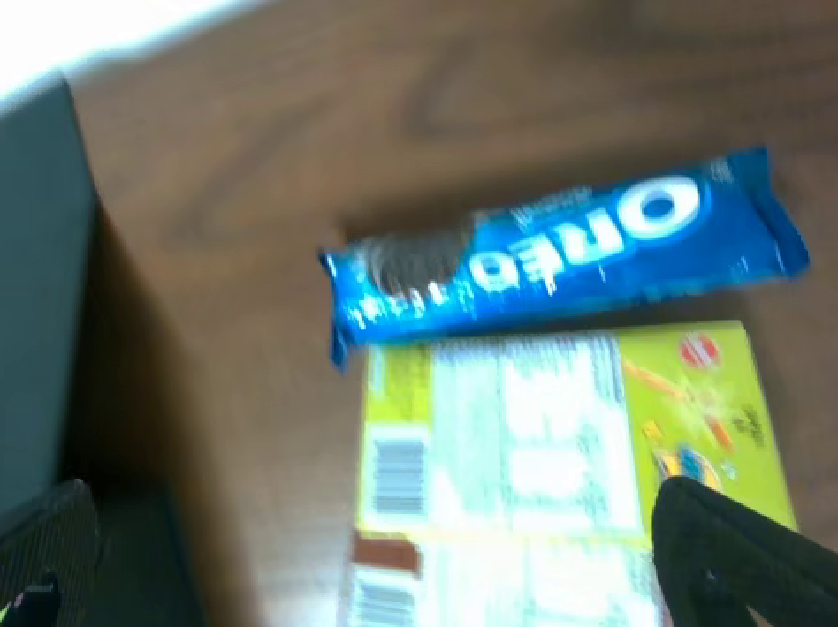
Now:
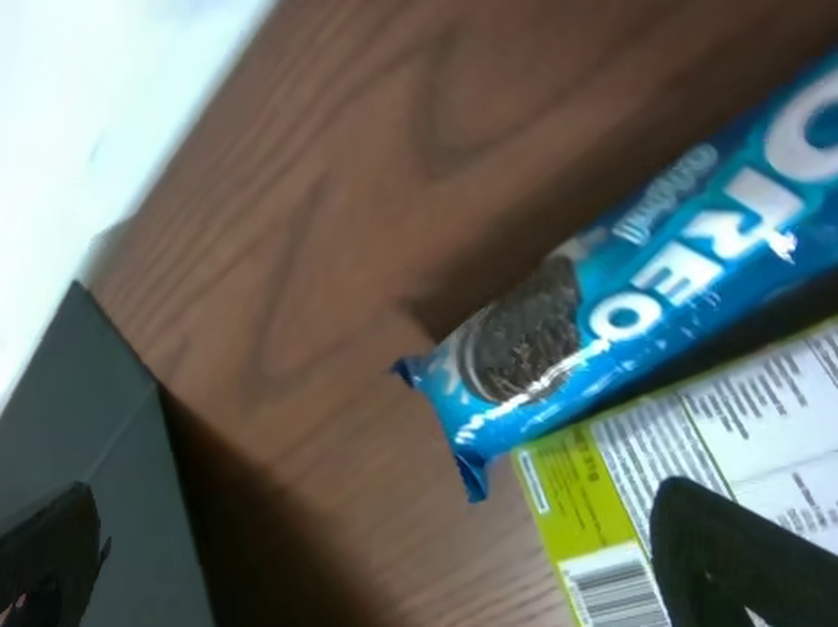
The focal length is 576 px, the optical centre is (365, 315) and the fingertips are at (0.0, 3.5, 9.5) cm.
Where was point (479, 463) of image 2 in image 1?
[348, 339]
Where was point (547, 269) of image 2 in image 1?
[458, 220]
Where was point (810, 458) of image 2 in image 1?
[557, 405]
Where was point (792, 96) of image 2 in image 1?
[644, 181]
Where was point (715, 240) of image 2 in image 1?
[567, 242]
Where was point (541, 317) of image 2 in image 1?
[441, 247]
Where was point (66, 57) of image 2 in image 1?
out of view
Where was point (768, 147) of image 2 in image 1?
[620, 202]
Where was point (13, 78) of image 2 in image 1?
out of view
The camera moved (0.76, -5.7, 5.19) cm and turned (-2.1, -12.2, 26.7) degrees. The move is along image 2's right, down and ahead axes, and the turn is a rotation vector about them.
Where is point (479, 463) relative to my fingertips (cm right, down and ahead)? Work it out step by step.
In image 1: (348, 339)
Lens distortion: small
With the camera's turn undone = (348, 339) rotated by (2.1, 12.2, -26.7) degrees = (475, 295)
Disparity in y = 295 - 463 = -168 px
Pixels from centre = 295 - 315 = -20 px
Depth = (focal length * move down - pixels from centre * move ahead) / disparity = (576 * (-5.7) - (-20) * 5.19) / (-168) = (-3283.2 - (-103.8)) / (-168) = -3179.4 / (-168) = 18.9 cm
Right of the camera = (x - centre x) * depth / focal length = (479 - 365) * 18.9 / 576 = 3.7 cm
Down from the camera = (y - centre y) * depth / focal length = (463 - 315) * 18.9 / 576 = 4.9 cm
Offset = (right, down, depth) - fingertips = (3.7, 4.9, 18.9) - (0.0, 3.5, 9.5) = (3.7, 1.4, 9.4) cm
Would the fingertips close on that exact spot? no
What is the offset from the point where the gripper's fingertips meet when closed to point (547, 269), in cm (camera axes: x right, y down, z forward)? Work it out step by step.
In image 1: (458, 220)
Lens distortion: small
With the camera's turn undone = (458, 220) rotated by (2.1, 12.2, -26.7) degrees = (525, 131)
Disparity in y = 131 - 269 = -138 px
Pixels from centre = 131 - 315 = -184 px
Depth = (focal length * move down - pixels from centre * move ahead) / disparity = (576 * (-5.7) - (-184) * 5.19) / (-138) = (-3283.2 - (-954.96)) / (-138) = -2328.24 / (-138) = 16.9 cm
Right of the camera = (x - centre x) * depth / focal length = (547 - 365) * 16.9 / 576 = 5.3 cm
Down from the camera = (y - centre y) * depth / focal length = (269 - 315) * 16.9 / 576 = -1.3 cm
Offset = (right, down, depth) - fingertips = (5.3, -1.3, 16.9) - (0.0, 3.5, 9.5) = (5.3, -4.8, 7.4) cm
Would the fingertips close on that exact spot? no
